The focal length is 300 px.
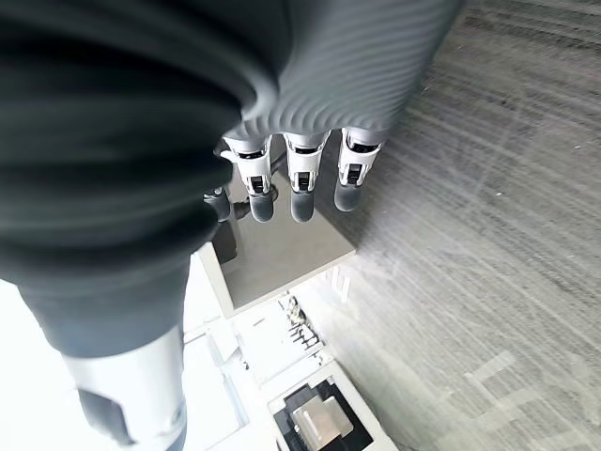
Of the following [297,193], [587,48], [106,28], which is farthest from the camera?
[587,48]

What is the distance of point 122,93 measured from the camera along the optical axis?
4.5 centimetres

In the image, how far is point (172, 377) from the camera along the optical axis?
0.070 m

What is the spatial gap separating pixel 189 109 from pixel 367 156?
118mm

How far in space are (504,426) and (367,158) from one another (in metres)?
1.380

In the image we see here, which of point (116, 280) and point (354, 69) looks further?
point (354, 69)

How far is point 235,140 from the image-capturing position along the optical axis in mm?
127

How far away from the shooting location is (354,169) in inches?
6.64

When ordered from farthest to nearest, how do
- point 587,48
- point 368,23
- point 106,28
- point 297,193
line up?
1. point 587,48
2. point 297,193
3. point 368,23
4. point 106,28

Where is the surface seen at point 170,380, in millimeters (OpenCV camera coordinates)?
(-27, 32, 69)

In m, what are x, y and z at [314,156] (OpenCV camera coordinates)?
(0.015, -0.045, 0.159)

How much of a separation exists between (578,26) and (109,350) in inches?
34.33

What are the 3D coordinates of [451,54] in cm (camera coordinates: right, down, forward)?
(43.5, -48.9, 78.5)

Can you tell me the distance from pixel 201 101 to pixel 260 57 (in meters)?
0.016

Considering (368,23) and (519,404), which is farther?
(519,404)

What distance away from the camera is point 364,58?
7.4 centimetres

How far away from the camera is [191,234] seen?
6.4 cm

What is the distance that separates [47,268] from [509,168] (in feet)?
3.076

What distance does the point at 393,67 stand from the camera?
0.255 ft

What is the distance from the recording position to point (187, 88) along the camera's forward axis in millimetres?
52

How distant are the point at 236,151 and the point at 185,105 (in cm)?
9.5

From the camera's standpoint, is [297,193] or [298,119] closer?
[298,119]

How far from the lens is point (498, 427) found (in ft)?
3.635
